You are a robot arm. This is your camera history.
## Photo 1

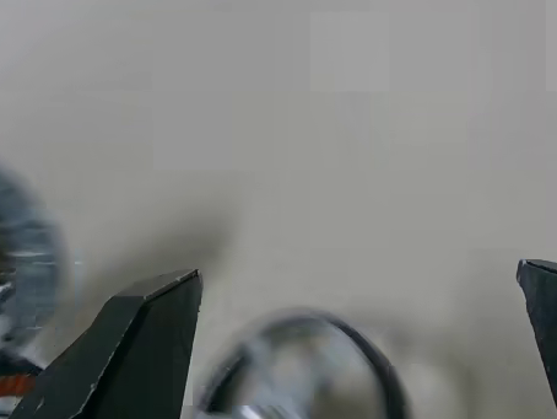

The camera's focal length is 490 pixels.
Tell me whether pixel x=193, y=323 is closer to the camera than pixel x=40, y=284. yes
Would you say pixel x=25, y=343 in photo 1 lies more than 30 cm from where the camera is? no
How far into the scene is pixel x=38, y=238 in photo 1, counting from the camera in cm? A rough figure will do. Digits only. 18
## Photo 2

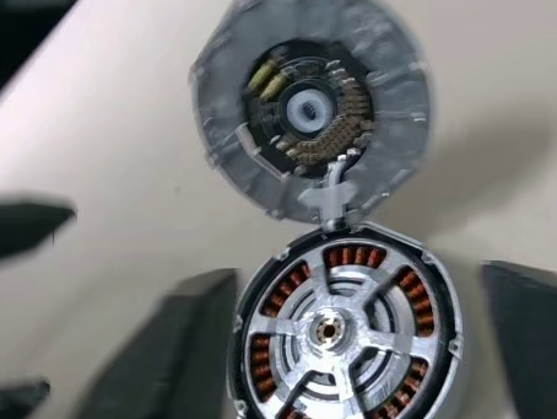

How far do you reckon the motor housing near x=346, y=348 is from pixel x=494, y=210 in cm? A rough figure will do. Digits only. 8
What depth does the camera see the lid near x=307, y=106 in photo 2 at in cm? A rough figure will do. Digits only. 18
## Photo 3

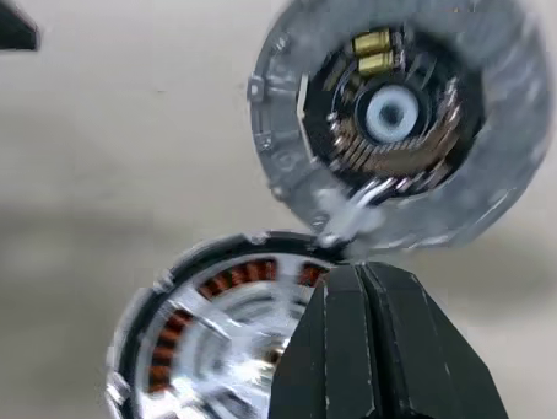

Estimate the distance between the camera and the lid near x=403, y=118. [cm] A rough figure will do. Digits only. 14
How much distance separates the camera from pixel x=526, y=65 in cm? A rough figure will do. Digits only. 13
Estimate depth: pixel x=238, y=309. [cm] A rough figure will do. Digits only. 13
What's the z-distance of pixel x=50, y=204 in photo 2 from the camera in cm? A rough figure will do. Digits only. 22
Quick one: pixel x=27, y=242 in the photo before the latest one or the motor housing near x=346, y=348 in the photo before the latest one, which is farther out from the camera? pixel x=27, y=242 in the photo before the latest one
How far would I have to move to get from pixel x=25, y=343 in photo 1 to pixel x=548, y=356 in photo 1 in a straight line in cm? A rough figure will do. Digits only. 19
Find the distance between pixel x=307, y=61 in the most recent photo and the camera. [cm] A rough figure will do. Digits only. 14
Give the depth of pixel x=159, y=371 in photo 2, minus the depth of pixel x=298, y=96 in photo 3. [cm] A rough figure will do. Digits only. -8
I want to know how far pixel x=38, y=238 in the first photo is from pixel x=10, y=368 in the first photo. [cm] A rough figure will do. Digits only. 6
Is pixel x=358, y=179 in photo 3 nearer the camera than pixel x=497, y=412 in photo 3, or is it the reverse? pixel x=497, y=412 in photo 3
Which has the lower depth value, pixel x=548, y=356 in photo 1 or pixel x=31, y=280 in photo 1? pixel x=548, y=356 in photo 1
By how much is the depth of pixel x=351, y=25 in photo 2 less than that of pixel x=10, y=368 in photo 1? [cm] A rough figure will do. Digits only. 4
